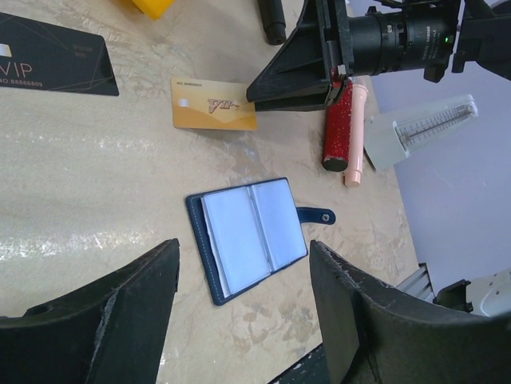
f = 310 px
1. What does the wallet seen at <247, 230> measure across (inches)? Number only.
4
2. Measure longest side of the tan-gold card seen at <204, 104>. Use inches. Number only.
3
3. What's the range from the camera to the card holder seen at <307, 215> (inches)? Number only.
16
